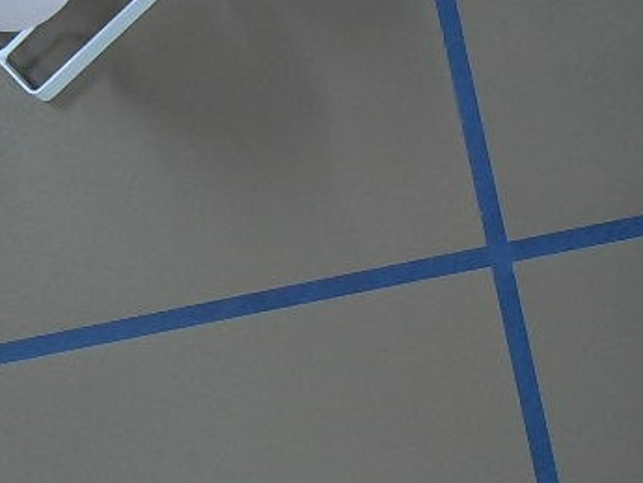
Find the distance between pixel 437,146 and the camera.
41.1 cm
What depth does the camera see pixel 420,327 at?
40.4 cm
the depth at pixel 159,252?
42.2 cm
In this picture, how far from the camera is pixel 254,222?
41.8 cm
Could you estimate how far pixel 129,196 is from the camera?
42.6 cm
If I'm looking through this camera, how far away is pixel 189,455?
41.0 cm
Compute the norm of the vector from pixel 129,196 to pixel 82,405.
10.3 cm
